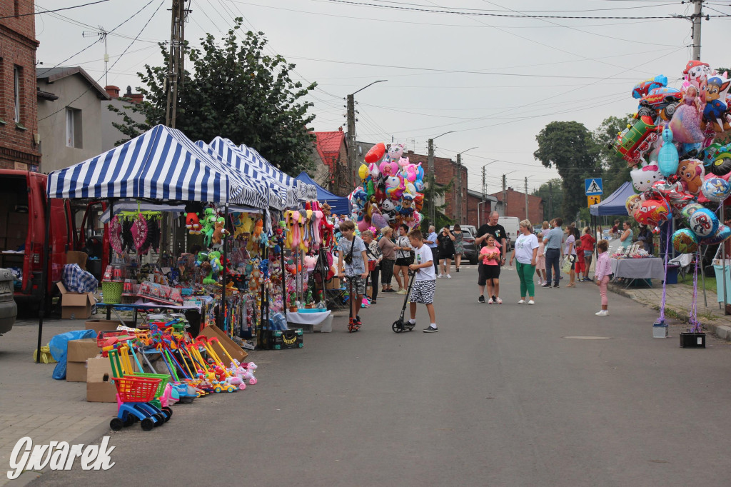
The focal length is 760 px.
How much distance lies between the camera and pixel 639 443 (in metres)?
6.14

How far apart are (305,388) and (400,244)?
35.0ft

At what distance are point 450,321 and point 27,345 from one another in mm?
7591

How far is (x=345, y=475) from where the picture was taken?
540 cm

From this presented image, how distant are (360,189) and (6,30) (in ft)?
36.2

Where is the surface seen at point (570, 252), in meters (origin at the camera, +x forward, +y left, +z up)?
(26.45, -7.08, -0.31)

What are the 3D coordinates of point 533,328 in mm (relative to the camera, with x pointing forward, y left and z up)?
(13836, -3046, -1532)

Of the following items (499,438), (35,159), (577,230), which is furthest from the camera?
(577,230)

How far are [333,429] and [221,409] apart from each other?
4.95 feet

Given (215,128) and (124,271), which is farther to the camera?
(215,128)

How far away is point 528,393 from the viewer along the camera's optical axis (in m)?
8.16

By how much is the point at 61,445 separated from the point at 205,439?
3.75 ft

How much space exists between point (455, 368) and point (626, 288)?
45.5 ft

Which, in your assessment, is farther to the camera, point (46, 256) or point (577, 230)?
point (577, 230)

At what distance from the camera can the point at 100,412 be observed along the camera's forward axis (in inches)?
291

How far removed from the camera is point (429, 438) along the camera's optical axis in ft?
21.0

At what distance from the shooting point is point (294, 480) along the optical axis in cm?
533

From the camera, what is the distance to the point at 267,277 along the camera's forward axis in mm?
12641

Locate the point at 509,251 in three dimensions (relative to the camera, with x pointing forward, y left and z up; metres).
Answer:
(61.88, -11.65, -0.67)

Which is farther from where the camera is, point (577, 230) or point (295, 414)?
point (577, 230)

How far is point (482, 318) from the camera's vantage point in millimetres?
15367

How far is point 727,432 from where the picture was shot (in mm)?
6477

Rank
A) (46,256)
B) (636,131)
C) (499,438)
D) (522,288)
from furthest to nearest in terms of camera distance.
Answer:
1. (522,288)
2. (636,131)
3. (46,256)
4. (499,438)
